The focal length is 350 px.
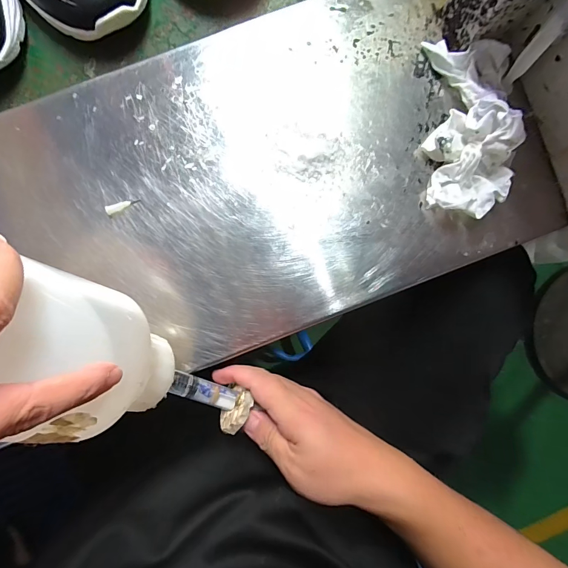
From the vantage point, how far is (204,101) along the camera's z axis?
27.0 cm

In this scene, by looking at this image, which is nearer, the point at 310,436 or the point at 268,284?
the point at 310,436

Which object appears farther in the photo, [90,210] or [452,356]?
[452,356]

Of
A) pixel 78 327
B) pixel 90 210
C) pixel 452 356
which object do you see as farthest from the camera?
pixel 452 356

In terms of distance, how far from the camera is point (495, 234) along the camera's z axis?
0.276 meters

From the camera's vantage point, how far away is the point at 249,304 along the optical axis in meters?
0.276

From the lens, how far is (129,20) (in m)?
0.281

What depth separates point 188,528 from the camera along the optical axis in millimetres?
223

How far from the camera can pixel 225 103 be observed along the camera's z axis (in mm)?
270

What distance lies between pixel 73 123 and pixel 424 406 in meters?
0.411

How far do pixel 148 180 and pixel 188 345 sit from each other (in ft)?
0.430

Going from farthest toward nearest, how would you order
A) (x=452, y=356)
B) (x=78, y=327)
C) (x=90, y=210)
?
1. (x=452, y=356)
2. (x=90, y=210)
3. (x=78, y=327)

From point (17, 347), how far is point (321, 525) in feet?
0.761

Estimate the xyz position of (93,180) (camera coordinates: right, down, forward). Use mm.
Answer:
(-145, -79, 268)

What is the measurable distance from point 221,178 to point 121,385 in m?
0.163

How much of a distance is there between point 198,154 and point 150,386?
171 mm

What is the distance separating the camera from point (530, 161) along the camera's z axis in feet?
0.911

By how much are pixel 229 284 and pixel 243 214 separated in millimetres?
56

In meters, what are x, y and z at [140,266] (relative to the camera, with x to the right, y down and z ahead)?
(-0.110, -0.013, 0.271)

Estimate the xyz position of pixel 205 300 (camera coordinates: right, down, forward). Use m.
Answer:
(-0.061, 0.012, 0.274)

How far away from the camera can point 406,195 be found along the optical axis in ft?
0.899

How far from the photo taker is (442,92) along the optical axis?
273 mm

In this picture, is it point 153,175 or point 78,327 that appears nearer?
point 78,327
